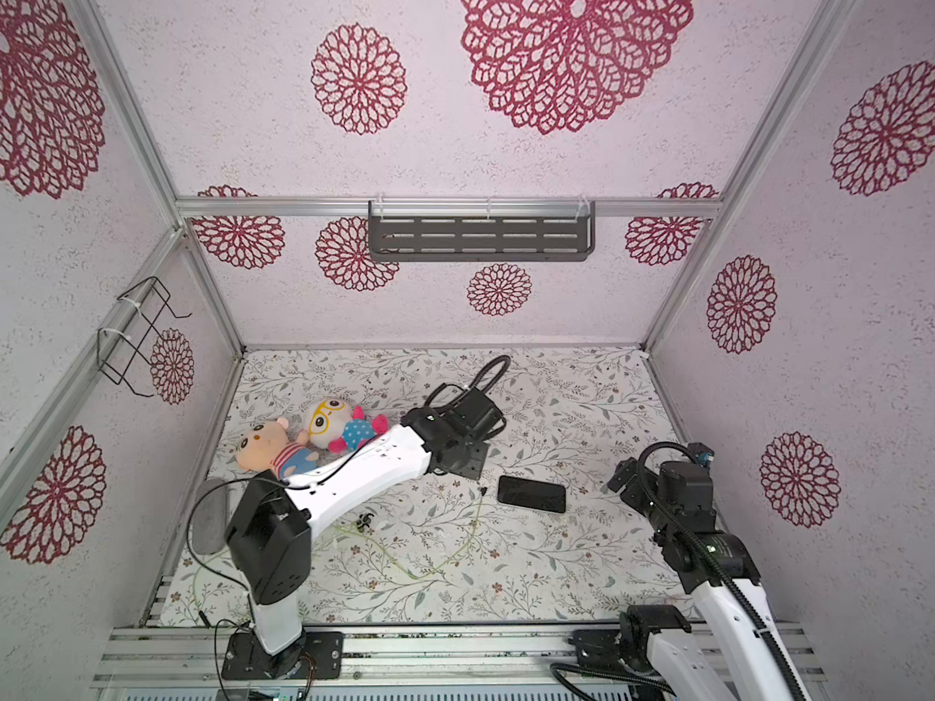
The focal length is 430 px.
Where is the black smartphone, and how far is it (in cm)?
(508, 487), 96.6 cm
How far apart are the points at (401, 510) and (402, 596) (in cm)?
17.2
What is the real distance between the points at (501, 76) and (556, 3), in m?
0.124
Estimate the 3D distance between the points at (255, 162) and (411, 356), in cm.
58.9
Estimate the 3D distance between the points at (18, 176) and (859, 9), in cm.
127.5
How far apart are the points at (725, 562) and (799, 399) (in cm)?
46.5
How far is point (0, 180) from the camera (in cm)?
57.2
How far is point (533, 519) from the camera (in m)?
0.917
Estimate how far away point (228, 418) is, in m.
1.092
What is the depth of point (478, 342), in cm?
127.8
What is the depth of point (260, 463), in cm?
92.9
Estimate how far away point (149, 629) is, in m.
0.819
